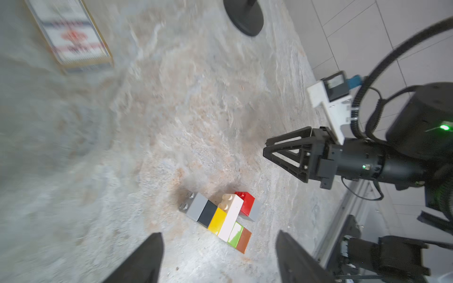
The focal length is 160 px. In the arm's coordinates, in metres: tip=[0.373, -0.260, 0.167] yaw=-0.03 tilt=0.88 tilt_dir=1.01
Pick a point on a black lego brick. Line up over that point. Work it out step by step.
Black lego brick: pixel (206, 215)
Spot straight below the gripper: (164, 213)
Error right in the image: about 0.050 m
Error up in the image: about -0.003 m
Image right, in the arm's axes = (cos(yaw), sin(yaw)) = (cos(-0.03), sin(-0.03)) = (1.000, -0.030)
Image up, in the arm's axes = (-sin(yaw), cos(yaw)) = (0.030, 1.000)
Move = error right * image right + error up * image up = 0.050 * (1.000, -0.030) + (-0.003) * (0.030, 1.000) = (0.050, -0.005) m
Target = tip + move = (0.373, -0.260) + (0.050, -0.005) = (0.423, -0.265) m
Length of the move = sqrt(0.050^2 + (-0.005)^2) = 0.050 m
Lined up before moving (within 0.02 m)? 0.050 >= 0.02, so no
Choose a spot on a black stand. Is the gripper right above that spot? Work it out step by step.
Black stand: pixel (244, 12)
Spot straight below the gripper: (164, 213)
Error right in the image: about 0.137 m
Error up in the image: about 0.395 m
Image right, in the arm's axes = (cos(yaw), sin(yaw)) = (cos(-0.03), sin(-0.03)) = (1.000, -0.030)
Image up, in the arm's axes = (-sin(yaw), cos(yaw)) = (0.030, 1.000)
Move = error right * image right + error up * image up = 0.137 * (1.000, -0.030) + 0.395 * (0.030, 1.000) = (0.149, 0.391) m
Target = tip + move = (0.373, -0.260) + (0.149, 0.391) = (0.522, 0.131) m
Length of the move = sqrt(0.149^2 + 0.391^2) = 0.418 m
Lined up (within 0.02 m)? 0.418 >= 0.02, so no
